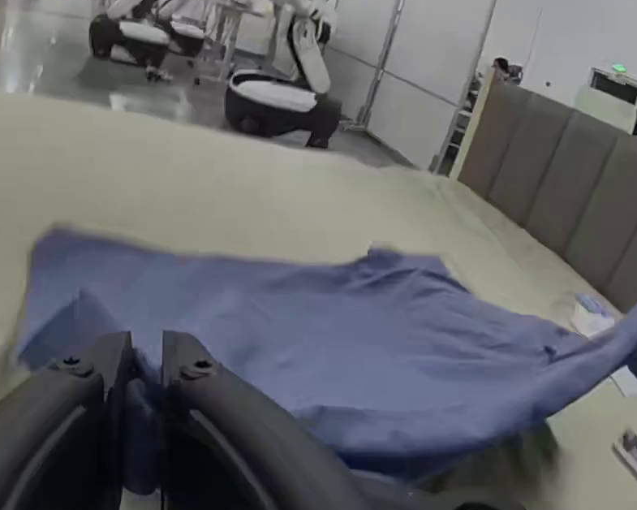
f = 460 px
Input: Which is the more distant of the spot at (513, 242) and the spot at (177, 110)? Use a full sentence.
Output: Of the spot at (513, 242) and the spot at (177, 110), the more distant from the viewpoint is the spot at (177, 110).
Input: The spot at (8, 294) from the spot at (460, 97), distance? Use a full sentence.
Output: Measured point to point, the spot at (8, 294) and the spot at (460, 97) are 302 centimetres apart.
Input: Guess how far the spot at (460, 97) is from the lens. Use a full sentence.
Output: Measured from the camera, the spot at (460, 97) is 292 centimetres away.
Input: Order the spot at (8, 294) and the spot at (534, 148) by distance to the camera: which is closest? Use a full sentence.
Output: Comparing the spot at (8, 294) and the spot at (534, 148), the smaller distance from the camera belongs to the spot at (8, 294).
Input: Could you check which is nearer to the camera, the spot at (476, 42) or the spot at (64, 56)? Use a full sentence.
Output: Of the spot at (476, 42) and the spot at (64, 56), the camera is closer to the spot at (476, 42).
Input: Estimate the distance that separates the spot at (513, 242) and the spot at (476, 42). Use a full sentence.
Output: The real-world distance between the spot at (513, 242) and the spot at (476, 42) is approximately 215 centimetres.
